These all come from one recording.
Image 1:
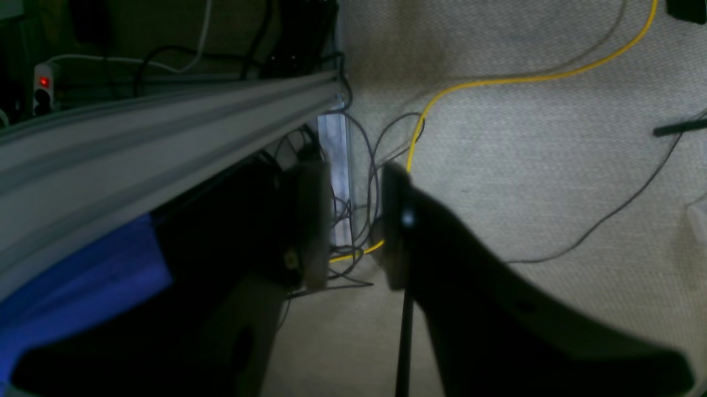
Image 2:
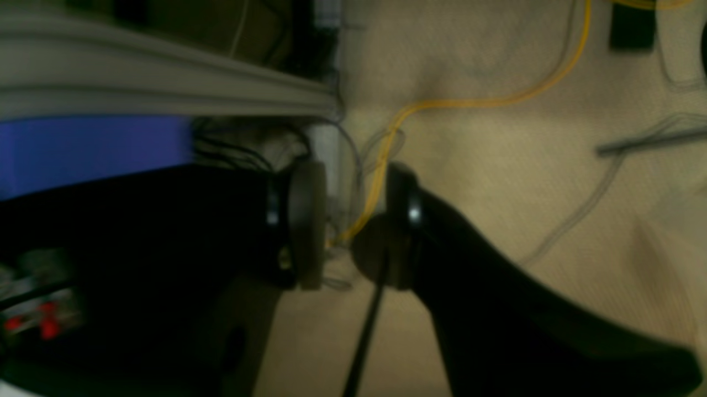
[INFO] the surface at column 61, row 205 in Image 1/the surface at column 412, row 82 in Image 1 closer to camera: the surface at column 61, row 205 in Image 1
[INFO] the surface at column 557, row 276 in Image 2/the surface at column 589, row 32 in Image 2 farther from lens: the surface at column 557, row 276 in Image 2
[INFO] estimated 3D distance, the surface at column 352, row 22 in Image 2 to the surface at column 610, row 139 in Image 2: 630 mm
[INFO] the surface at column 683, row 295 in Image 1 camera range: 648 mm
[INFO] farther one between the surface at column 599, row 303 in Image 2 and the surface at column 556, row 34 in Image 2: the surface at column 599, row 303 in Image 2
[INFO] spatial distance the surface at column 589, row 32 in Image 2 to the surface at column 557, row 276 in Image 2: 546 mm
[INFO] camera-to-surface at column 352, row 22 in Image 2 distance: 714 mm
